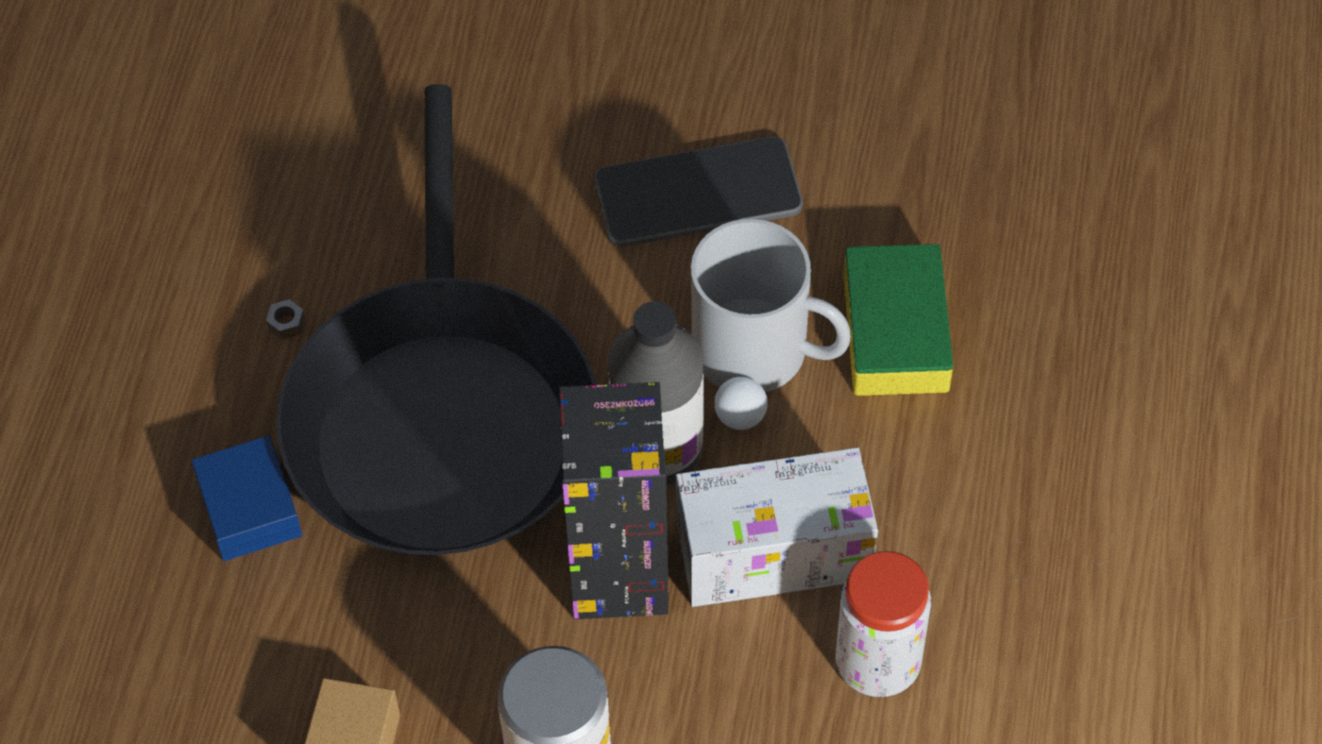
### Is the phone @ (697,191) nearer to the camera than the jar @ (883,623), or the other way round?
jar

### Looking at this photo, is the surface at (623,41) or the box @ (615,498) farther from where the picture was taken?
surface at (623,41)

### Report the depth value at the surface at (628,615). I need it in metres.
2.01

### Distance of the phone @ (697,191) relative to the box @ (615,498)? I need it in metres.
0.41

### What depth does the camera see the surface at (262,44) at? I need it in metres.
2.29

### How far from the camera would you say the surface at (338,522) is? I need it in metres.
2.01

